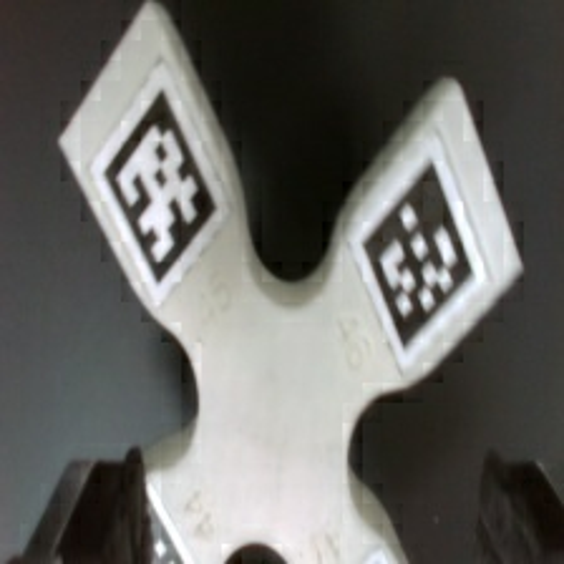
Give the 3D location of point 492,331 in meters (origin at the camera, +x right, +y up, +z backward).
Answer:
(0.073, -0.011, -0.141)

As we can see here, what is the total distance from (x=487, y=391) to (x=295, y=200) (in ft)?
0.262

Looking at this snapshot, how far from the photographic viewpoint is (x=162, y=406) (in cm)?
14.9

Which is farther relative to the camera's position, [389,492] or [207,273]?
[389,492]

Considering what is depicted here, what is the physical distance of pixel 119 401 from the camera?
0.488ft

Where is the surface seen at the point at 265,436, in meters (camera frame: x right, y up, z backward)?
(-0.005, -0.024, -0.105)

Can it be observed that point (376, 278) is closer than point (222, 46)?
Yes

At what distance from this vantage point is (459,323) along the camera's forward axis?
0.100 m

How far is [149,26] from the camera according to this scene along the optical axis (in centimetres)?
8.8

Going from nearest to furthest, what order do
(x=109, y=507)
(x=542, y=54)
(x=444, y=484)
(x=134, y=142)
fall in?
(x=109, y=507) < (x=134, y=142) < (x=542, y=54) < (x=444, y=484)

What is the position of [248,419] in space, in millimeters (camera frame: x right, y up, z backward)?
(-10, -21, -105)

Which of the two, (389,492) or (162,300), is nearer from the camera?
(162,300)

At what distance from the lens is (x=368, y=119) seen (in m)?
0.129

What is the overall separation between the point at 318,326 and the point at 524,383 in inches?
3.56

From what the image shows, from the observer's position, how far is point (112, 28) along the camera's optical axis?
12.7 centimetres

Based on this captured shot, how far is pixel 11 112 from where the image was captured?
132 mm

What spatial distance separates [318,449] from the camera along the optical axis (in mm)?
106

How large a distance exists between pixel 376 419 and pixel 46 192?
0.408 ft

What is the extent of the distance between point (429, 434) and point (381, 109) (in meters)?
0.070

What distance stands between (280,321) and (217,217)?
0.070ft

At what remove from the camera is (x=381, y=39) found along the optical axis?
125mm

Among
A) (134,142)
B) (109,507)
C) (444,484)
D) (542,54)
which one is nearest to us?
(109,507)
